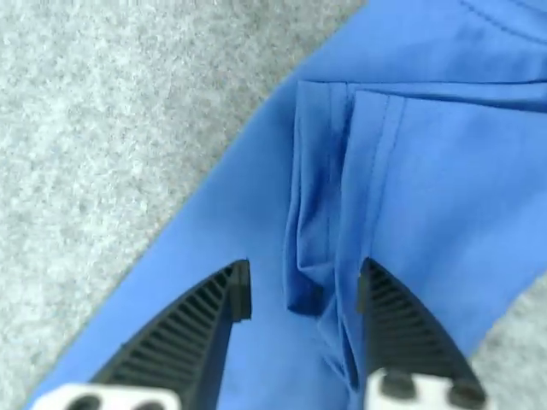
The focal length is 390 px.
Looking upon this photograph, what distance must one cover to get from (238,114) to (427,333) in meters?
0.11

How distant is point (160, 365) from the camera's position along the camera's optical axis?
3.34 inches

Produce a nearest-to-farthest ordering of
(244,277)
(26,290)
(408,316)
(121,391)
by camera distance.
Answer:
(121,391), (408,316), (244,277), (26,290)

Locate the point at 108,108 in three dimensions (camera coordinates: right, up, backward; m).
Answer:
(-0.072, 0.043, -0.170)

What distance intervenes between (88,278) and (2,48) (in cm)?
11.2

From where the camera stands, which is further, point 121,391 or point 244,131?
point 244,131

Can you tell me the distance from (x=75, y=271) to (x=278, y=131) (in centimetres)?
11.3

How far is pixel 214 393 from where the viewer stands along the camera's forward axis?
0.313 ft

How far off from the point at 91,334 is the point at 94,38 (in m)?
0.13

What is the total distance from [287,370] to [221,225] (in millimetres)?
69

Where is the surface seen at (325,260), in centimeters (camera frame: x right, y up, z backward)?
(2.0, -2.1, -14.5)

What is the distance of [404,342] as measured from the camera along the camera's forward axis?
3.52 inches

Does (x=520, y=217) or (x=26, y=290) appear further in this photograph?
(x=26, y=290)

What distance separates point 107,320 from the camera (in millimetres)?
178

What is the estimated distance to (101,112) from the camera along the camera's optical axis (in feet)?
0.56

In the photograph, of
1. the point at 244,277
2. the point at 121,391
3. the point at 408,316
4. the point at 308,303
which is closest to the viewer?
the point at 121,391

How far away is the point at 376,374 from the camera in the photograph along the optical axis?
0.08 meters

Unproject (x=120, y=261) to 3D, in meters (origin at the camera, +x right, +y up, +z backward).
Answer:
(-0.068, -0.025, -0.175)

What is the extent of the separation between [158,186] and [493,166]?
0.431 feet

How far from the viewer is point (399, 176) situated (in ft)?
0.45

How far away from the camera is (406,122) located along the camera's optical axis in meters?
0.13

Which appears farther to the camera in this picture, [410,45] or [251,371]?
[251,371]

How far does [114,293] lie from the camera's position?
17.7 cm
